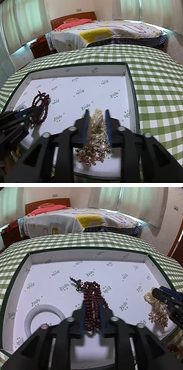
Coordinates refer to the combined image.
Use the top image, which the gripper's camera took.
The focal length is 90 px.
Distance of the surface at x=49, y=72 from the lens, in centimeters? The surface at x=49, y=72 sits 24.3 cm from the camera.
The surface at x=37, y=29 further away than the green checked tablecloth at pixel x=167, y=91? yes
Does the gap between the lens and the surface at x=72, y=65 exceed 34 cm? no
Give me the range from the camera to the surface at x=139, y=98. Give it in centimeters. Measured from the camera, the surface at x=139, y=98 is 15.3 cm away.
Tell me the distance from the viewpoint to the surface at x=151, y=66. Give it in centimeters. The distance between the lens and the surface at x=151, y=66 is 21.5 cm.
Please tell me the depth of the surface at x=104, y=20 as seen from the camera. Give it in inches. The surface at x=104, y=20 lies at roughly 71.3 in from the camera.
